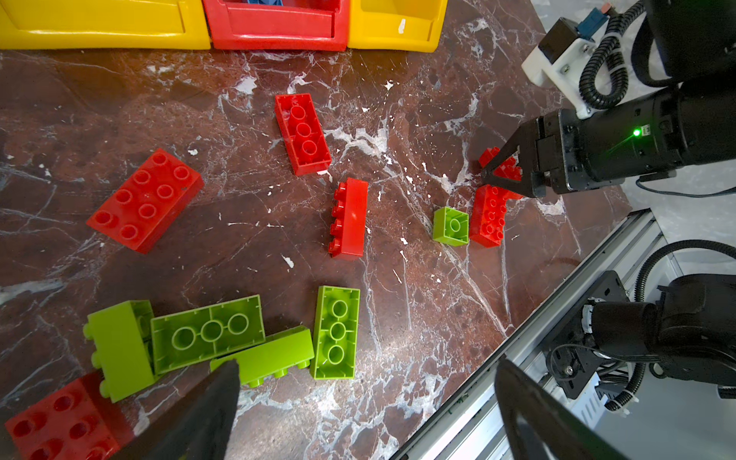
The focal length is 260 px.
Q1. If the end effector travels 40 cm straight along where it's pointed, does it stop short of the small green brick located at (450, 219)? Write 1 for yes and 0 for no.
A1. 0

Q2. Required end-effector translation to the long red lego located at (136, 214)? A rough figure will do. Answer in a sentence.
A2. The arm brings its fingertips to the long red lego located at (136, 214) by translating the gripper 15 cm to the left, 2 cm up and 10 cm forward.

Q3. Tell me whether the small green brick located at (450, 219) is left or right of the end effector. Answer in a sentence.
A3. Measured against the claw, the small green brick located at (450, 219) lies right.

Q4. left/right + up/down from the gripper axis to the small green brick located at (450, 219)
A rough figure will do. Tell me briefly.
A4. You'd move 9 cm to the right and 3 cm down.

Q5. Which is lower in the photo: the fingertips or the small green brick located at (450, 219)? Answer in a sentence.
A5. In the photo, the fingertips appear lower than the small green brick located at (450, 219).

